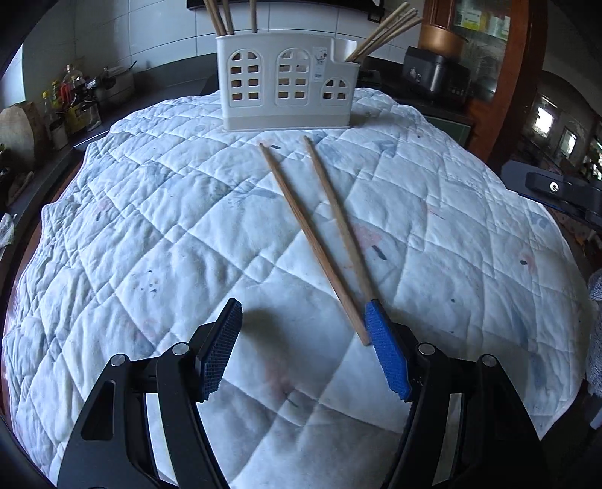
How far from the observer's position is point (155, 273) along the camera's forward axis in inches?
5.40

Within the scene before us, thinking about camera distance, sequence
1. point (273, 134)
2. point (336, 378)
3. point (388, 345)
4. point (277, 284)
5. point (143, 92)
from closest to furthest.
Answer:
point (388, 345), point (336, 378), point (277, 284), point (273, 134), point (143, 92)

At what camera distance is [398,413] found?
9.2cm

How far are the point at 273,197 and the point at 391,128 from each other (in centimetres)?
28.1

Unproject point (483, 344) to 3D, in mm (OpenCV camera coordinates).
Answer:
(128, 72, 117)

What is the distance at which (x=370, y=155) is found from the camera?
26.5 centimetres

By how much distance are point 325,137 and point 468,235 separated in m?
0.218

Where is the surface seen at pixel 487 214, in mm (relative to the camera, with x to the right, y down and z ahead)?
(221, -35, 214)

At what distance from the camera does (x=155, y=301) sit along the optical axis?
124 mm

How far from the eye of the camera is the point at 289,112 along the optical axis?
281 mm

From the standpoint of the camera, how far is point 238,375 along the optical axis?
10.4cm

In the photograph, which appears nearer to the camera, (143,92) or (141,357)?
(141,357)

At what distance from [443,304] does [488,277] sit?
0.223 feet

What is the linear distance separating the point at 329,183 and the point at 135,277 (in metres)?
0.185

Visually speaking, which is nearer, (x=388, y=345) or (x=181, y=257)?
(x=388, y=345)

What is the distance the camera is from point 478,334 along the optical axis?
0.122 m

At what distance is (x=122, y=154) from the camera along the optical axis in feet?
0.856
